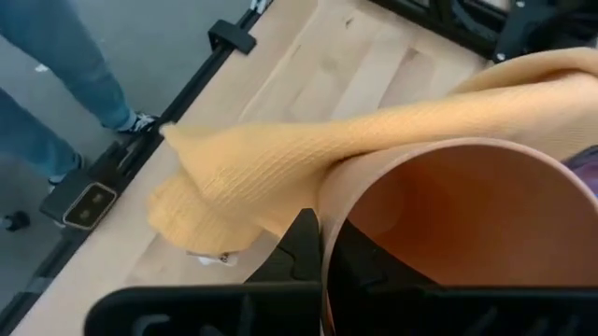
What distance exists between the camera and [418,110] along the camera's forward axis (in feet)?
0.553

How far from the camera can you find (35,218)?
1039 mm

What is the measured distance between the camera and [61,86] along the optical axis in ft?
3.950

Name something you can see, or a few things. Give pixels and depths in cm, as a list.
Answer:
- yellow cloth (308, 160): 15.7 cm

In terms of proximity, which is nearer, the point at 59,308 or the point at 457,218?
the point at 457,218

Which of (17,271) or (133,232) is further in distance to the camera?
(17,271)

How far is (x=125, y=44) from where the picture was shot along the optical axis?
50.78 inches

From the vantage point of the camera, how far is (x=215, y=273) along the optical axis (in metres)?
0.304

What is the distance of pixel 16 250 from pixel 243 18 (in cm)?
115.4

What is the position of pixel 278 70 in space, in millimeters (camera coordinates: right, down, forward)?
(-21, -127, 385)

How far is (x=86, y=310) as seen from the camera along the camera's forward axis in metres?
0.283

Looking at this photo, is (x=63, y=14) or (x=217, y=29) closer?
(x=217, y=29)

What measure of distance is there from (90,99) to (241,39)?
0.743 m

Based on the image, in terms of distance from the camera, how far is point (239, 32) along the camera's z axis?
1.282ft

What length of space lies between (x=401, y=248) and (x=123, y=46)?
149.5cm

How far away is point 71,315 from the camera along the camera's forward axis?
0.280 meters

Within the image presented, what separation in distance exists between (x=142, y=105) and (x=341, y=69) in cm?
105.7

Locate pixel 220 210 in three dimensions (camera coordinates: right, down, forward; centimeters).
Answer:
(-3.9, 2.2, 16.0)
